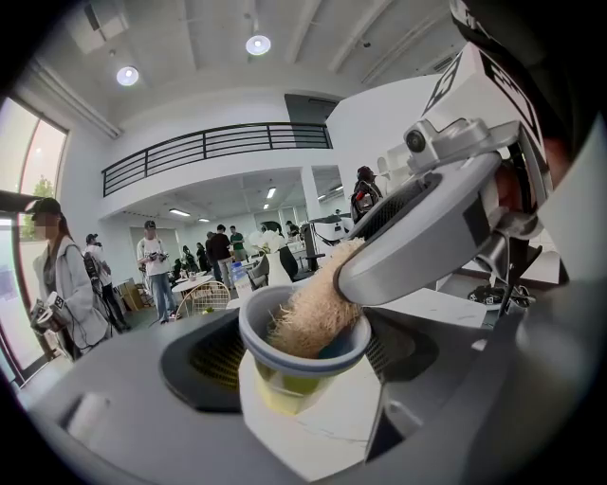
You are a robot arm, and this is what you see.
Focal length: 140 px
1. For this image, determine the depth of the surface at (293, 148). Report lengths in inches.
around 122.4 in
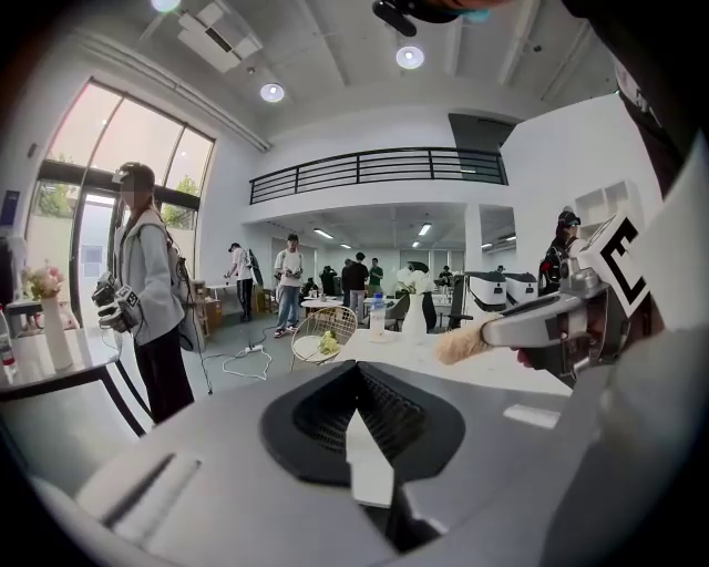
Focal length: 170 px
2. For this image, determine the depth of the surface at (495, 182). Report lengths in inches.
around 99.0 in
